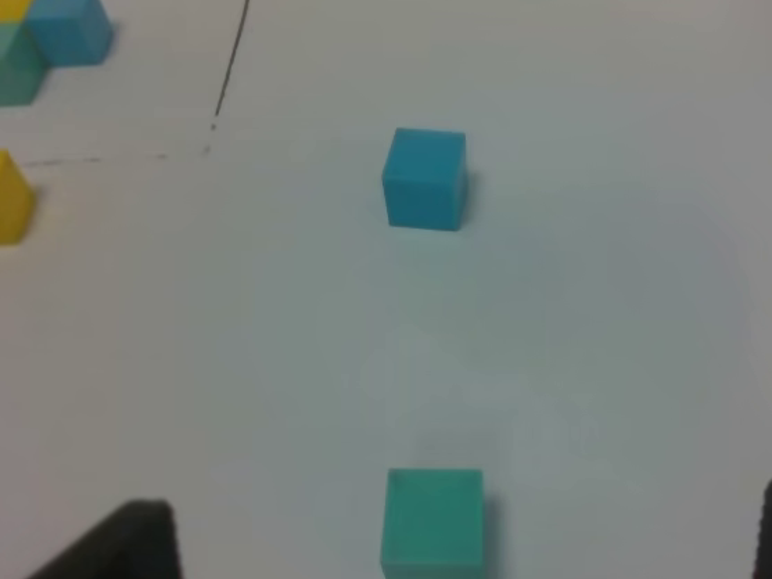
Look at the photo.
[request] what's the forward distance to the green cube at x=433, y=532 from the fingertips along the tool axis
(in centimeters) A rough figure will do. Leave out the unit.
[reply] 16
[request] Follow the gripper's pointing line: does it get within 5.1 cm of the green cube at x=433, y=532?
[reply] no
